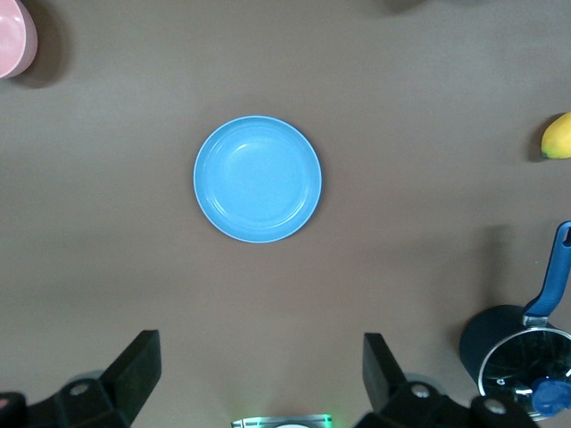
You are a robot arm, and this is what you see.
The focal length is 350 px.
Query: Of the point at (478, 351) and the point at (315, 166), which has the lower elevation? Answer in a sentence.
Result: It's the point at (315, 166).
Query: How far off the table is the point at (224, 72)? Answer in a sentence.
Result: Its height is 0.0cm.
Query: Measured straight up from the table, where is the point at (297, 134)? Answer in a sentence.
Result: It's 1.6cm up.
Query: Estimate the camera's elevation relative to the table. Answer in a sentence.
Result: The camera is at 55.4cm.
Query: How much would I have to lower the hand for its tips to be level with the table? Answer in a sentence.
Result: The tips are 41.0cm up.
